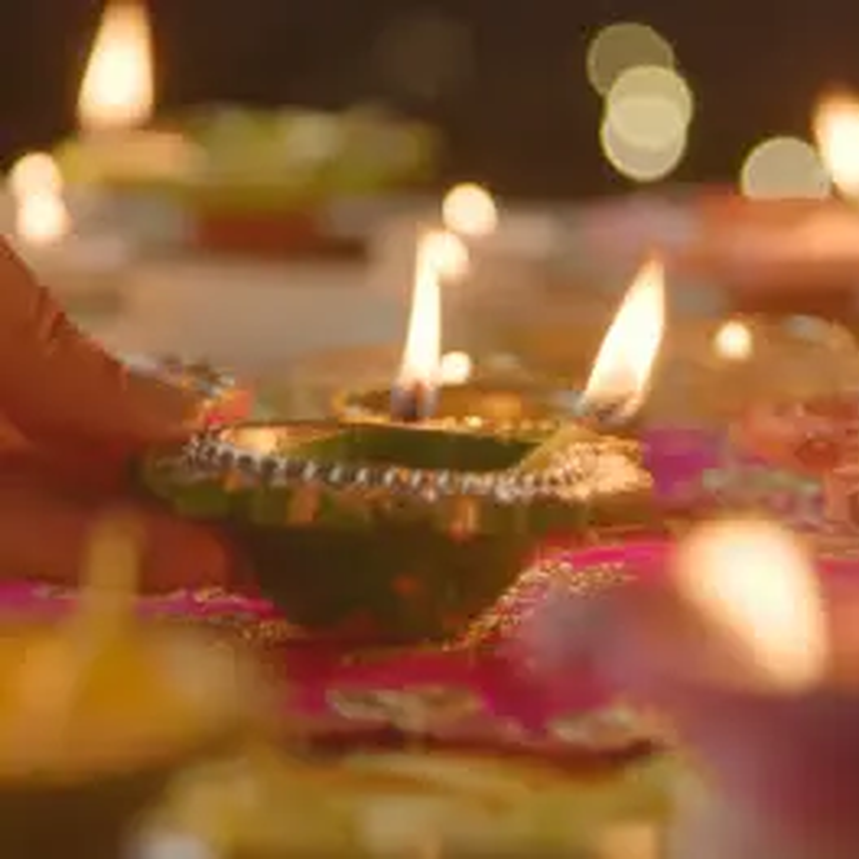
the beaded lamp rim near (431, 486) longest dimension - 7.1 centimeters
the clay oil lamp near (418, 489) z-depth - 56.9 centimeters
d(the clay oil lamp near (418, 489), the beaded lamp rim near (431, 486)) - 0.2 centimeters
width across the clay oil lamp near (418, 489) - 6.7 centimeters
the beaded lamp rim near (431, 486) depth estimate - 57.0 centimeters
